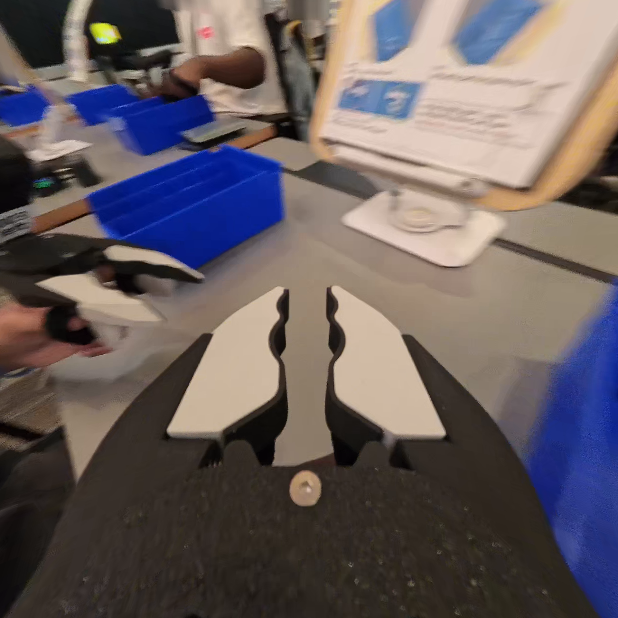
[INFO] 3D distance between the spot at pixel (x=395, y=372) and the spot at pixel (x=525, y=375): 27 centimetres
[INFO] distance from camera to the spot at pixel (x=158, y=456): 6 centimetres
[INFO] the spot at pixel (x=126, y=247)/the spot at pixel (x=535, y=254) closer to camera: the spot at pixel (x=126, y=247)
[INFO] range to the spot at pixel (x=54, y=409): 109 centimetres
